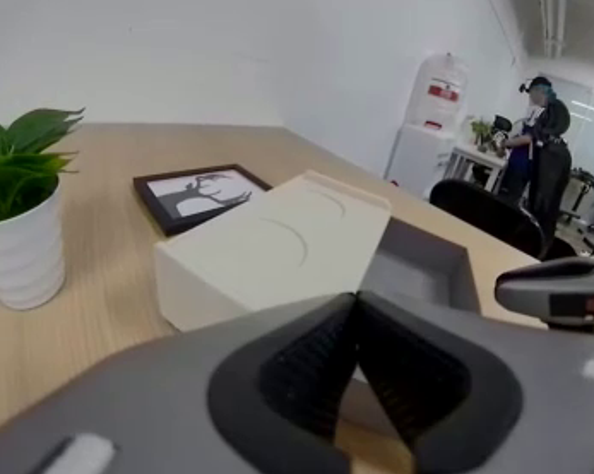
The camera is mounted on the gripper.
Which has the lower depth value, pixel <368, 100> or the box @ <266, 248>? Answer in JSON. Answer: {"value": "box @ <266, 248>"}
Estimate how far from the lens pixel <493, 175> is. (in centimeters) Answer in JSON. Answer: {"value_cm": 155.5}
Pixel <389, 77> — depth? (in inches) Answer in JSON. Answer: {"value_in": 43.2}
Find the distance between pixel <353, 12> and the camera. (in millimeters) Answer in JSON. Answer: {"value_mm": 769}
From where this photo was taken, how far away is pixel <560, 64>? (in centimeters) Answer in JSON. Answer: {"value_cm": 210.9}
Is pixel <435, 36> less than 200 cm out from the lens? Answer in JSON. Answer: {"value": true}
